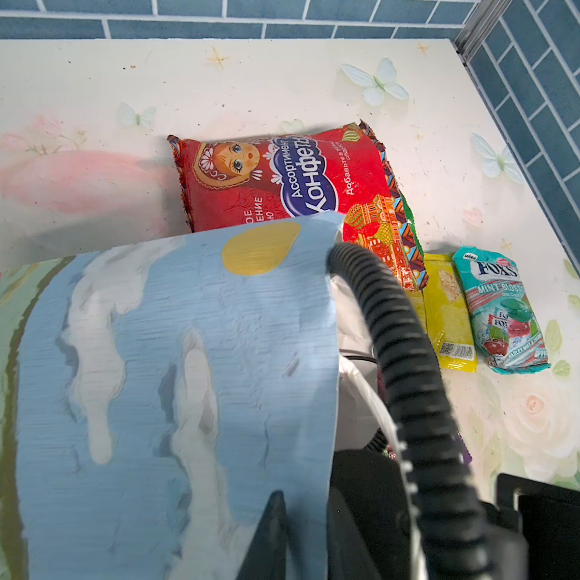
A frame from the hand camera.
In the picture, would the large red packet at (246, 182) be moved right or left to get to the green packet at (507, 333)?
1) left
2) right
2

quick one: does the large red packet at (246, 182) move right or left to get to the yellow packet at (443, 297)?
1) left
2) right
2

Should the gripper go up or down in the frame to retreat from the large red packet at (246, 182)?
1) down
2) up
1

